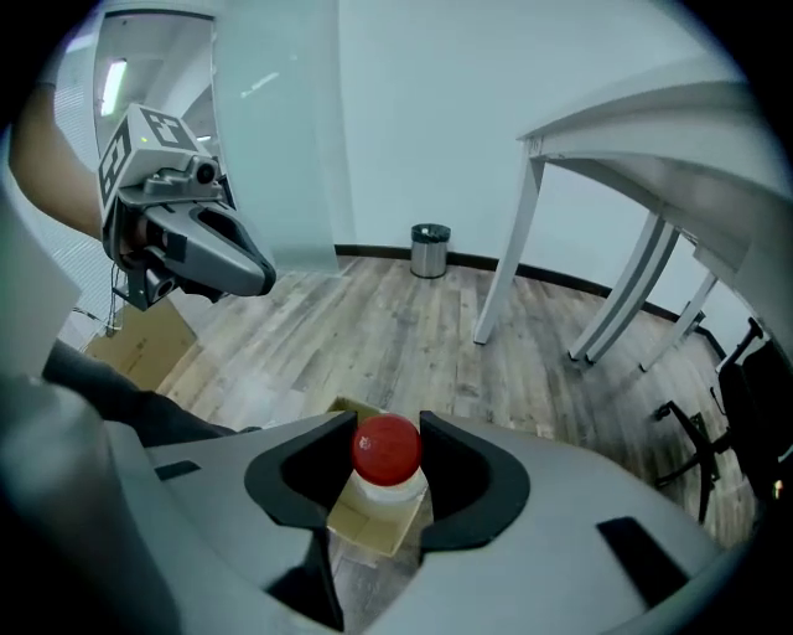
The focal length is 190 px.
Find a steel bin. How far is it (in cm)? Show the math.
Position in the image: (430, 252)
Edges: (410, 250), (446, 252)
Span in pixels = √((446 - 410)² + (252 - 250)²) = 36 px
Physical span ≈ 21.7 cm
Depth = focal length · physical span / span in pixels = 190 · 21.7 / 36 = 114.5 cm
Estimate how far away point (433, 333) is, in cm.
83.0
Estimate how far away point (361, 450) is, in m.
0.085
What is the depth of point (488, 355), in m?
0.724
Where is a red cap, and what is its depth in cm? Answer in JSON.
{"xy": [387, 450], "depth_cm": 8.7}
